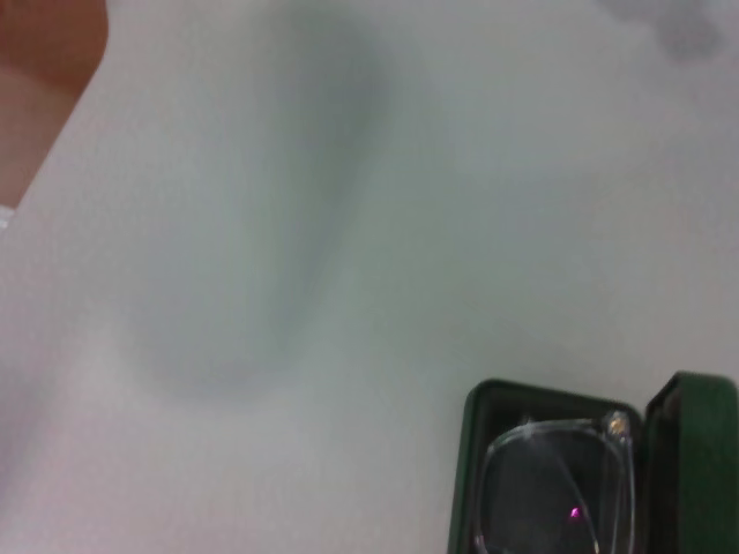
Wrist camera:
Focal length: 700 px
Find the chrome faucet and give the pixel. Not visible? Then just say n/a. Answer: n/a
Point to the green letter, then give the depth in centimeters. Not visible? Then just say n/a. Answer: n/a
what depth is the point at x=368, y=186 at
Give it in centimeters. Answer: 29.3 centimetres
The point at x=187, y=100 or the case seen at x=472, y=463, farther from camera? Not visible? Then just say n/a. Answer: the point at x=187, y=100
